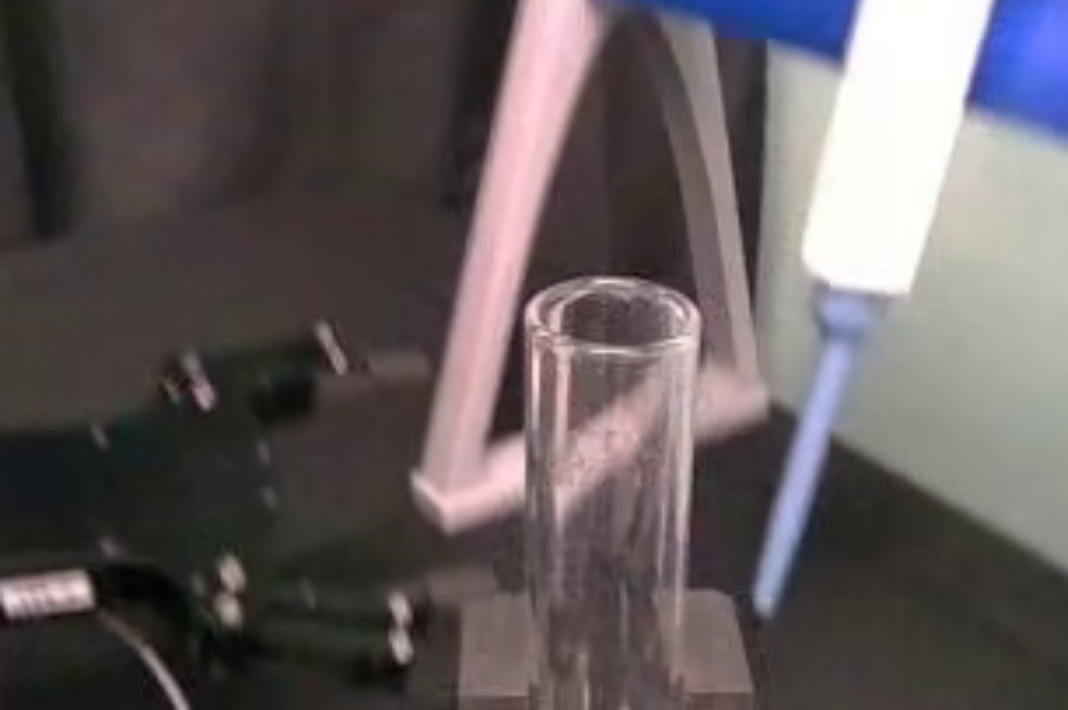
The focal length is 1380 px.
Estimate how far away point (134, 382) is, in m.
0.622
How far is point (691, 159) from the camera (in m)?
0.557
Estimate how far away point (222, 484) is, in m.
0.358
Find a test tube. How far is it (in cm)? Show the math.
Location: (621, 389)
Opposite edges: (530, 598), (681, 598)
Span in pixels = 681 - 530 = 151 px
True span: about 1.5 cm
Distance = focal length * true span / span in pixels = 1380 * 1.5 / 151 = 13.7 cm
